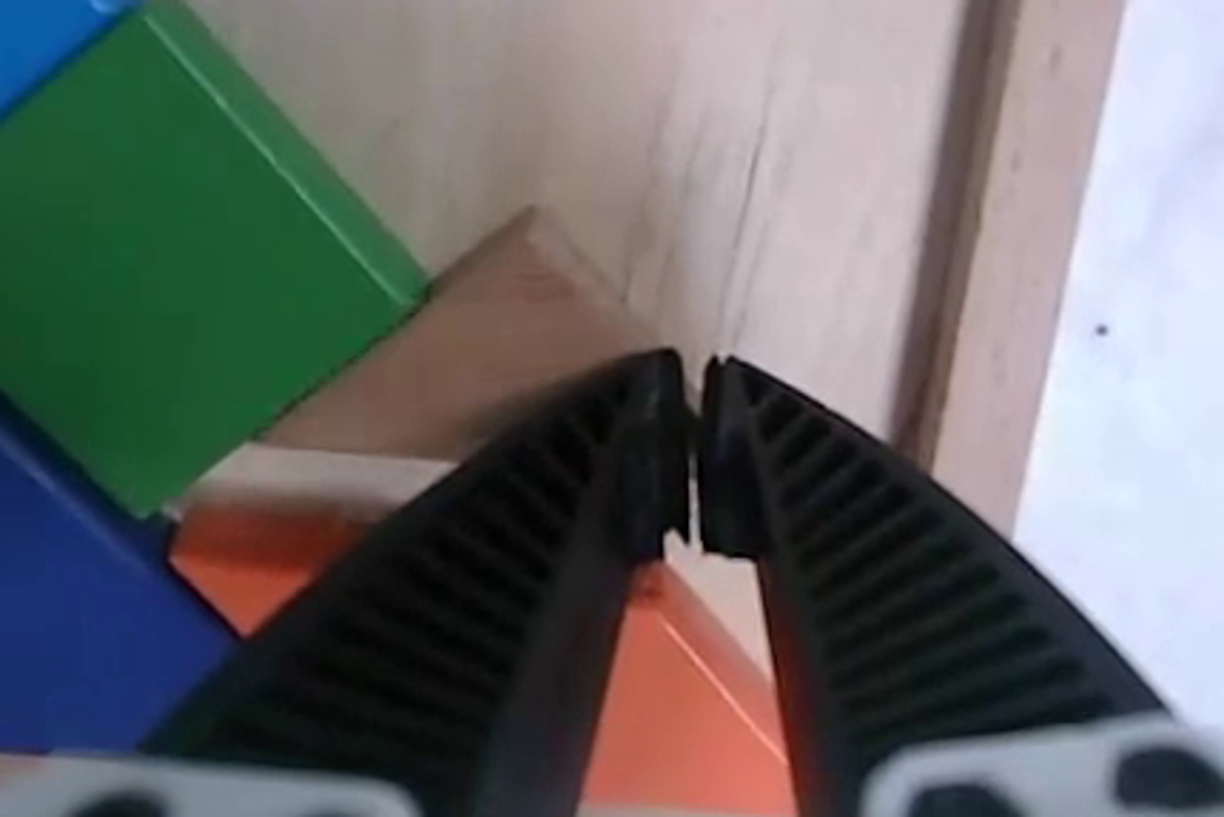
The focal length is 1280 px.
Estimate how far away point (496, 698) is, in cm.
8.5
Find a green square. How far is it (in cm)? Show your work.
Location: (149, 263)
Edge pixels: (9, 114), (277, 412)
Size in pixels = sqrt((277 - 9)^2 + (412 - 114)^2) = 401 px
True size ≈ 3.4 cm
Distance = focal length * true size / size in pixels = 1280 * 3.4 / 401 = 10.9 cm
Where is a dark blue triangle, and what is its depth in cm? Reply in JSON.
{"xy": [29, 622], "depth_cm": 12.3}
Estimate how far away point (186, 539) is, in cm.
12.3
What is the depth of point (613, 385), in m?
0.120
